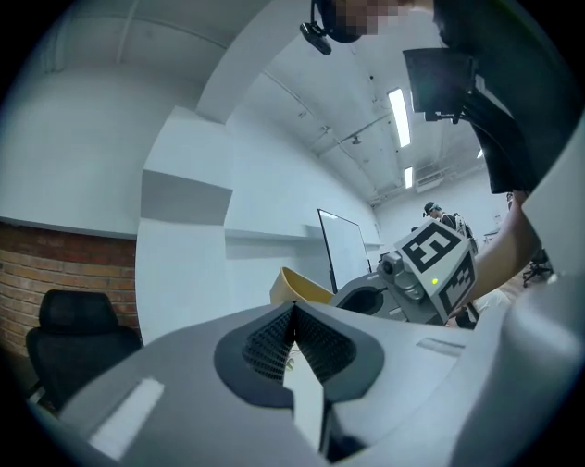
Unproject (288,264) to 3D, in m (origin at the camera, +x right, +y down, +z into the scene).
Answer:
(-0.035, 0.258, 1.155)

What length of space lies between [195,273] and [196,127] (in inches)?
28.99

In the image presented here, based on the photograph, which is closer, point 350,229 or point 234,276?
point 234,276

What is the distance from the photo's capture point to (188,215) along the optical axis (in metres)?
0.55

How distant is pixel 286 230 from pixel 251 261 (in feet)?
1.15

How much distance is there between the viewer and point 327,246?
1.19 m

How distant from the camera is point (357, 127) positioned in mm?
1672

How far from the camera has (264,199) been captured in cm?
100.2

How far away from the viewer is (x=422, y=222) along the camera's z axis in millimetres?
3172

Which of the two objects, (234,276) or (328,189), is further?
(328,189)

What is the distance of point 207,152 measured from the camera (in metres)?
0.56

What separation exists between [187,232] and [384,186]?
421.2 cm

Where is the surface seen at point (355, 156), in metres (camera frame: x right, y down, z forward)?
(1.171, -1.425, 2.260)

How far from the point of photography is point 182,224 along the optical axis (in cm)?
54.3

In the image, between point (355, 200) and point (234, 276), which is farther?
point (355, 200)

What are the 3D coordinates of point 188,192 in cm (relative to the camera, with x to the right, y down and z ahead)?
(-44.1, -17.3, 49.8)

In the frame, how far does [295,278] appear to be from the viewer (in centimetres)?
25.2

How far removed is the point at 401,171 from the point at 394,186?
61.2 cm

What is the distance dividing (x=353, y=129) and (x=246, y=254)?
2.25 meters

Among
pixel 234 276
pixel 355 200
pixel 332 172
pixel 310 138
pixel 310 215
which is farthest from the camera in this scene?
pixel 355 200

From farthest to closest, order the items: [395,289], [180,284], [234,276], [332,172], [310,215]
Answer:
[332,172] > [310,215] > [234,276] > [180,284] > [395,289]

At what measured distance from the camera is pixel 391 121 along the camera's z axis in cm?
154.3

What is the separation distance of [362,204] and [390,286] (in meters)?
3.47
